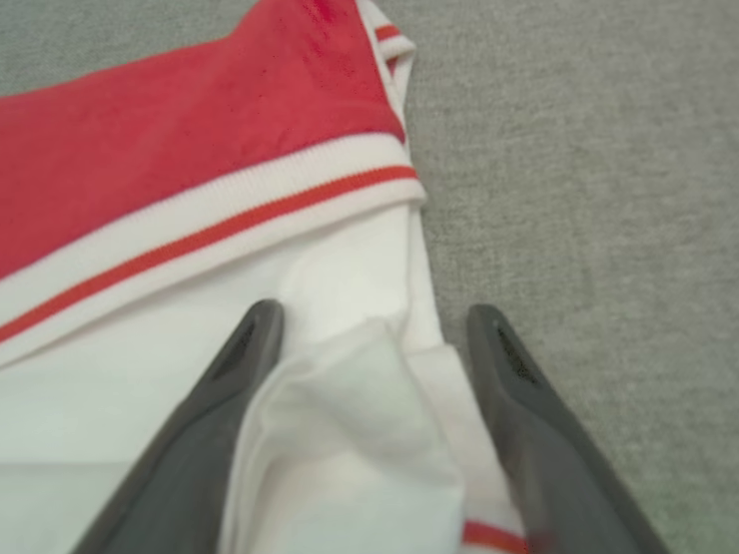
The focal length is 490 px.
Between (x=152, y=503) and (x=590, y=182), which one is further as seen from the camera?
(x=590, y=182)

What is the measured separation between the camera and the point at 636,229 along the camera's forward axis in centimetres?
9.7

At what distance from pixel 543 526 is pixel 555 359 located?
30 millimetres

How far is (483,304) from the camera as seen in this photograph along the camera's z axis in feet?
0.305

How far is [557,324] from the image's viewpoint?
0.296 feet

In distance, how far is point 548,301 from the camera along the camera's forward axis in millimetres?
93

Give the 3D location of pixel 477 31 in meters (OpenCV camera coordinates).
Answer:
(0.030, -0.068, 0.136)

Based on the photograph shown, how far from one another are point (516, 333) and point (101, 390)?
0.083 metres

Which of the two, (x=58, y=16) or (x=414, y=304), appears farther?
(x=58, y=16)

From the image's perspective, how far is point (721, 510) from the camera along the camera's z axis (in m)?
0.072

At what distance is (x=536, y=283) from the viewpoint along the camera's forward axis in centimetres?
9.5

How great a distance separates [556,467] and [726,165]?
0.077 metres

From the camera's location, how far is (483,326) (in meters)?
0.089

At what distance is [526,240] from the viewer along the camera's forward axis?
0.100m

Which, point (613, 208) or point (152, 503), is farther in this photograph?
point (613, 208)

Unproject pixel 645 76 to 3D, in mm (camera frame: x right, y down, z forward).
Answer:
(67, -49, 117)

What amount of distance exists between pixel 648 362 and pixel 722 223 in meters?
0.035
